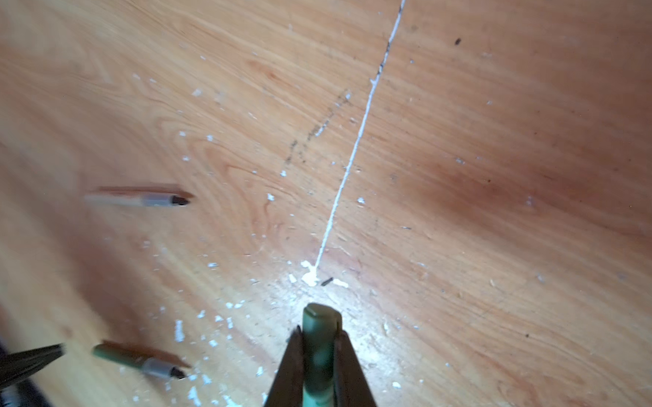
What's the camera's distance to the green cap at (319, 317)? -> 84mm
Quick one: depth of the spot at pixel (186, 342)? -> 213mm
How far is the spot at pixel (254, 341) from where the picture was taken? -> 190mm
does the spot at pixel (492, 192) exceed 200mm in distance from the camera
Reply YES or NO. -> NO
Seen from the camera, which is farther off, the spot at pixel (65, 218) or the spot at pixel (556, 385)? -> The spot at pixel (65, 218)
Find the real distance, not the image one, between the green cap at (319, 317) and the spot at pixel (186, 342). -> 192mm
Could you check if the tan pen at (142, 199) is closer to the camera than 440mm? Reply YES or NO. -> YES
